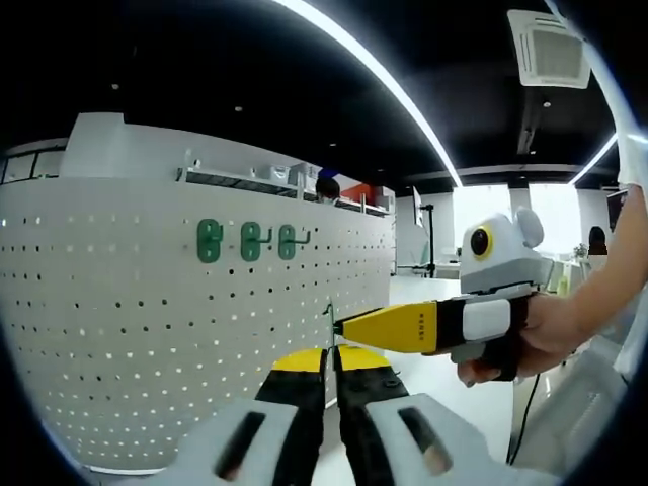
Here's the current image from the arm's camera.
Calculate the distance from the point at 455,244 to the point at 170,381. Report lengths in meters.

5.565 m.

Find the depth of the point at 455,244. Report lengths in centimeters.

460.6 cm.

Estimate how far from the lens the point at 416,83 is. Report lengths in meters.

1.853 m.

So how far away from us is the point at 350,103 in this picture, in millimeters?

2261 mm.

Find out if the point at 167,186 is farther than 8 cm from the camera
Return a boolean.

True

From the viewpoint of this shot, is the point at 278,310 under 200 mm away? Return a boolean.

False

